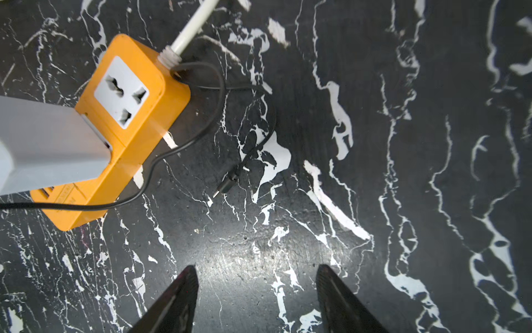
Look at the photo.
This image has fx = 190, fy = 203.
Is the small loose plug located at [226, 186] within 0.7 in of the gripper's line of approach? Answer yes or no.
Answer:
No.
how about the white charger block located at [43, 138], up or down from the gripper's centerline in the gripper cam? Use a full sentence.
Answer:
Go up to aim at the white charger block located at [43, 138].
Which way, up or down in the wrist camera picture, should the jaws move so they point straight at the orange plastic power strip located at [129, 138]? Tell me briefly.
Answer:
Move up in the image.
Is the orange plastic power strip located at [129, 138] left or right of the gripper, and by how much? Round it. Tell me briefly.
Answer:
I'd say 4 in to the left.
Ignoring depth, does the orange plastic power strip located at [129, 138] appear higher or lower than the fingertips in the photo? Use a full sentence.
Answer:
In the photo, the orange plastic power strip located at [129, 138] appears higher than the fingertips.
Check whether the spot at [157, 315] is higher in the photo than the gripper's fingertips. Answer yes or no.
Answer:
No.
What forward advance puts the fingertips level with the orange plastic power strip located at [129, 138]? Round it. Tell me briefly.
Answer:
Approximately 3 in.
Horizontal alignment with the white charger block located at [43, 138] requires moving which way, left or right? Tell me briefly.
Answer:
Going by the photo, left.
